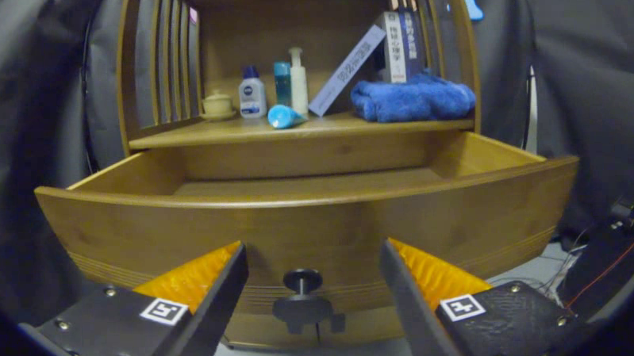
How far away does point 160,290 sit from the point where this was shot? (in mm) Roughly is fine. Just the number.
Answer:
88
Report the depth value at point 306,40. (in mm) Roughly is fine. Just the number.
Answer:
545
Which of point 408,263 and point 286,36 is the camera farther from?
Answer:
point 286,36
